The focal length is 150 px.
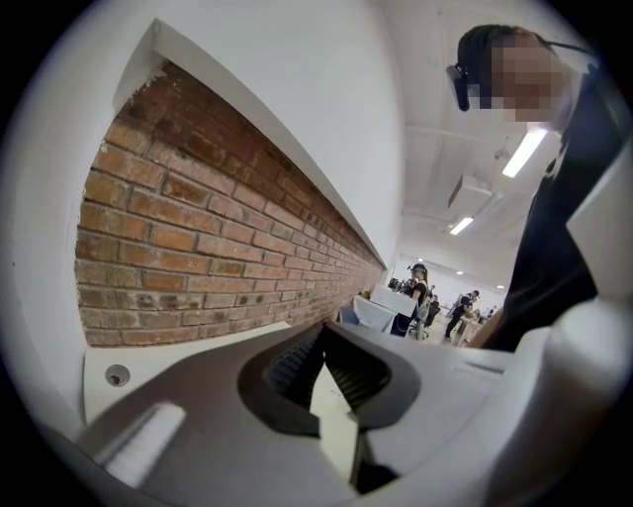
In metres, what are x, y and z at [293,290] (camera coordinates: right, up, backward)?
(-0.131, -0.206, -0.778)

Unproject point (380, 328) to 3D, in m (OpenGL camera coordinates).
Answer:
(0.839, -1.023, -1.796)

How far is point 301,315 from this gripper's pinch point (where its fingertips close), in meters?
0.901

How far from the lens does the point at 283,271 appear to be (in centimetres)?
67.0

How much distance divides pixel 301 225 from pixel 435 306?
4.141m

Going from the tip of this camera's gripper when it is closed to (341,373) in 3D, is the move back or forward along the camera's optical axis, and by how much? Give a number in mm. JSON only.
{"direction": "back", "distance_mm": 27}

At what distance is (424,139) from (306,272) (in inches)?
90.60

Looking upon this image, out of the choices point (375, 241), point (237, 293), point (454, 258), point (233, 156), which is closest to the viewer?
point (233, 156)

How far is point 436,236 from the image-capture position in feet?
12.516

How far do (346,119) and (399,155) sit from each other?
146.7cm

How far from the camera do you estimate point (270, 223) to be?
1.749ft

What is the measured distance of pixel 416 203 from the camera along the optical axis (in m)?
3.088

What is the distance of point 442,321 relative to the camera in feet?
12.858

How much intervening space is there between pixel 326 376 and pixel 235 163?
2.544 ft

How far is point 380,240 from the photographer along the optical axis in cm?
167.0

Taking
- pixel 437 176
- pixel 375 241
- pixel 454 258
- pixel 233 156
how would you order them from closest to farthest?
1. pixel 233 156
2. pixel 375 241
3. pixel 437 176
4. pixel 454 258

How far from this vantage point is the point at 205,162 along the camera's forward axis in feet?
0.958

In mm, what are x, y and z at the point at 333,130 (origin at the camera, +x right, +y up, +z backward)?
(55, 417, -425)

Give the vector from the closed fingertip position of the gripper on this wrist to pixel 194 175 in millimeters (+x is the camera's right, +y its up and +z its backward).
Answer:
(-313, 242, -172)

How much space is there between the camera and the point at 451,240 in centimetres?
356.2

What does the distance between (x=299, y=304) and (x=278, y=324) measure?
0.180 metres

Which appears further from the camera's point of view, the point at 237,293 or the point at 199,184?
the point at 237,293

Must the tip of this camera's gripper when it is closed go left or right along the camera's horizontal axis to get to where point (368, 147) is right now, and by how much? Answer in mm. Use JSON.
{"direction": "right", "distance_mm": 269}

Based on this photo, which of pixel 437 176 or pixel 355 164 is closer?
pixel 355 164

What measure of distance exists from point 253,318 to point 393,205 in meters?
2.049

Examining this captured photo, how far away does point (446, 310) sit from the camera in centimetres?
394.7

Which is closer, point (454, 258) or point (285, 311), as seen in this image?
point (285, 311)
